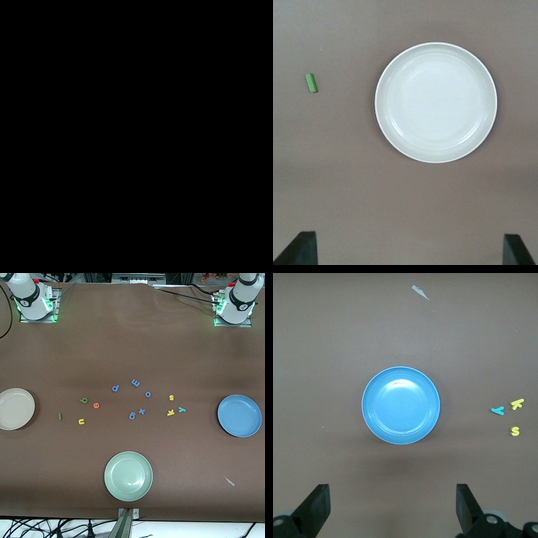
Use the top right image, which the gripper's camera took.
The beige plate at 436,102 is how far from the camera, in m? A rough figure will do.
0.54
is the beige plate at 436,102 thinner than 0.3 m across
Yes.
